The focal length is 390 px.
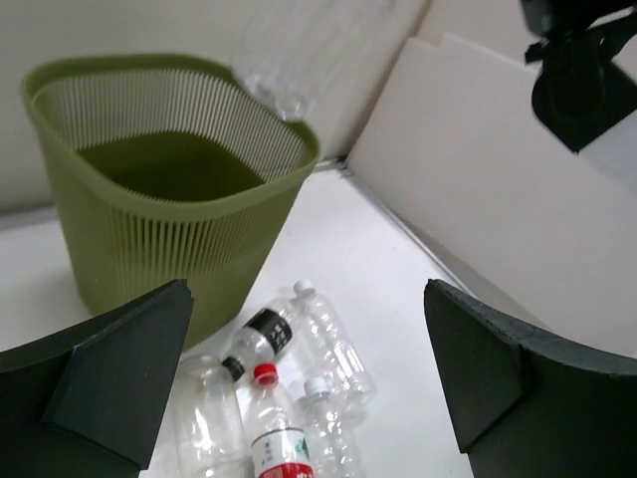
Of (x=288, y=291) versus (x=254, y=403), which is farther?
(x=288, y=291)

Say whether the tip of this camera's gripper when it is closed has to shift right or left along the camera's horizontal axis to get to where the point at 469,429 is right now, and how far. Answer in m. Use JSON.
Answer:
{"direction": "right", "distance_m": 0.047}

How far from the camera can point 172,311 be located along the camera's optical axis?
13.3cm

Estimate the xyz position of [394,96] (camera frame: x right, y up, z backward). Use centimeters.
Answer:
(17.3, 35.0, -91.6)

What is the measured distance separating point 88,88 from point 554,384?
1.581ft

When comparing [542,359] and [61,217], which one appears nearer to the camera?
[542,359]

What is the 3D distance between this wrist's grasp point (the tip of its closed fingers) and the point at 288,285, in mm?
528

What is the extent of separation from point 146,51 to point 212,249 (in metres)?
0.36

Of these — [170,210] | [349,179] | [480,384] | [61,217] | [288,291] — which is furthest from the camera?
[349,179]

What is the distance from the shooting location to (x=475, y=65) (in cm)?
77.9

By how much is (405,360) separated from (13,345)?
546 millimetres

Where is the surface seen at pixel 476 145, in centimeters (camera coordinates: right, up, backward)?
(32.3, 20.6, -80.9)

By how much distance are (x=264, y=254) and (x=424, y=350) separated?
1.162 feet

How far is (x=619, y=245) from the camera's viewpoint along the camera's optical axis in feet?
2.21

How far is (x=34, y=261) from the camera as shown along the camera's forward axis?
538 millimetres

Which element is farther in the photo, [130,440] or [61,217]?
[61,217]

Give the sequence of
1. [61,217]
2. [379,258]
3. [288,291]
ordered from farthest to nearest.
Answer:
[379,258] > [288,291] > [61,217]

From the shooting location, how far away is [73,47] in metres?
0.49

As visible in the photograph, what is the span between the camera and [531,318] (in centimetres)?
80.2

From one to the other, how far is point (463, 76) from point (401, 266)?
0.41 meters

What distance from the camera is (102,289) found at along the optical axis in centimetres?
43.1

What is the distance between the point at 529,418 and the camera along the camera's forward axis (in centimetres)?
7.6

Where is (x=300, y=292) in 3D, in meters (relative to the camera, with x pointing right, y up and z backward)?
(-0.034, -0.077, -0.630)

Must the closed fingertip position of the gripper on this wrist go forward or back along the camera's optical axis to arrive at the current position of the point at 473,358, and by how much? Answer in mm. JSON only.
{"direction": "back", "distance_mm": 46}

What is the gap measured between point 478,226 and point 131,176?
0.68 meters

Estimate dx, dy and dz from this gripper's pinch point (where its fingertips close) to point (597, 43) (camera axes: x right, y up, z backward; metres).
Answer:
(0.195, 0.154, -0.115)

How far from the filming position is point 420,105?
87.7 centimetres
